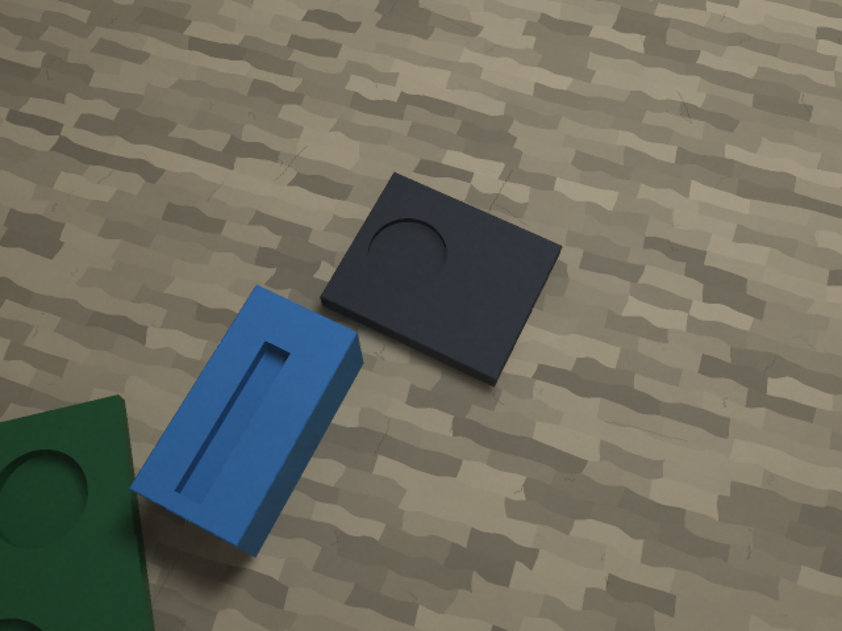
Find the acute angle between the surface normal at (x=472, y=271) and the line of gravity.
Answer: 0°
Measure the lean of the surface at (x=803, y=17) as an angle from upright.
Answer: 90°
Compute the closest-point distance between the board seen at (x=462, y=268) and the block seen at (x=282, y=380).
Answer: 15 mm
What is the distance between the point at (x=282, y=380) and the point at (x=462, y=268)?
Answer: 95 mm
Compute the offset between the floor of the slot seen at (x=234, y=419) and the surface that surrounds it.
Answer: 7 mm
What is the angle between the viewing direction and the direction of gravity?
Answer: 21°
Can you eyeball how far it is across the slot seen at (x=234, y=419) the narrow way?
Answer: 11 mm
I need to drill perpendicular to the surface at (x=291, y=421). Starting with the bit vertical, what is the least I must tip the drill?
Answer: 0°
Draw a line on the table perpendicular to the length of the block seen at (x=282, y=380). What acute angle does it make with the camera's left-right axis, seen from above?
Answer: 27°
